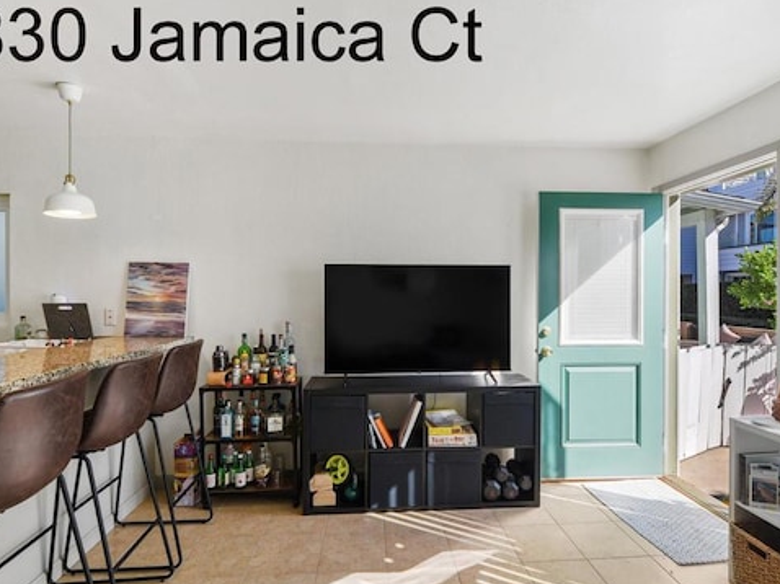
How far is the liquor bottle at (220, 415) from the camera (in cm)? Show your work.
Opposite edges: (219, 395), (221, 437)
Real span ≈ 25.9 cm
Apparent span = √((221 - 219)² + (437 - 395)²) = 42 px
Focal length ≈ 500 px
Distance from the camera = focal length × real span / apparent span = 500 × 25.9 / 42 = 308.3 cm
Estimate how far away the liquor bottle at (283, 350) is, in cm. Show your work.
Opposite edges: (283, 333), (283, 368)
Real span ≈ 22.2 cm
Apparent span = 368 - 333 = 35 px
Distance from the camera = focal length × real span / apparent span = 500 × 22.2 / 35 = 317.1 cm
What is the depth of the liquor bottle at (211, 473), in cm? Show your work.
Opposite edges: (210, 452), (210, 489)
Real span ≈ 22.3 cm
Apparent span = 489 - 452 = 37 px
Distance from the camera = focal length × real span / apparent span = 500 × 22.3 / 37 = 301.4 cm
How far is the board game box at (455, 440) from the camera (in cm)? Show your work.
Opposite edges: (426, 438), (476, 439)
Real span ≈ 30.0 cm
Apparent span = √((476 - 426)² + (439 - 438)²) = 50 px
Distance from the camera = focal length × real span / apparent span = 500 × 30.0 / 50 = 300.0 cm
